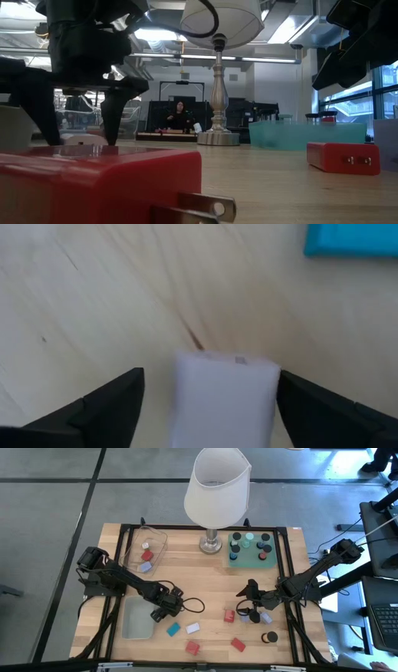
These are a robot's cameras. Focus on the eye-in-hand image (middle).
In the real scene, the spot at <253, 325> and the spot at <296, 419> are separated by 4 centimeters, point to point.
The small lavender-white block located at <223, 407> has a depth from the camera of 9 centimeters.
Between the spot at <350, 362> and the spot at <221, 384>, the object deeper in the scene is the spot at <350, 362>.
The spot at <253, 325> is at a depth of 11 centimeters.
